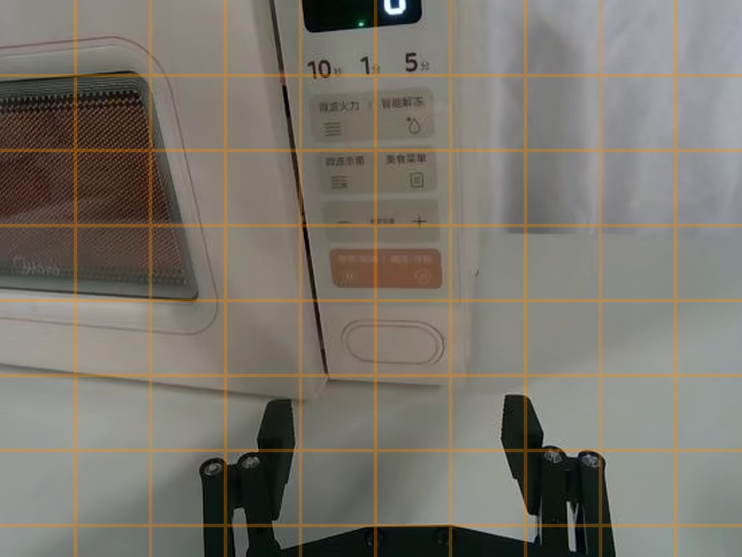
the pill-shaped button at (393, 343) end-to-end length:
5.6 cm
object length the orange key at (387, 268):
5.8 cm
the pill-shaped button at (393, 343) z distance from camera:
29.5 cm
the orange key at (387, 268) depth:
27.6 cm
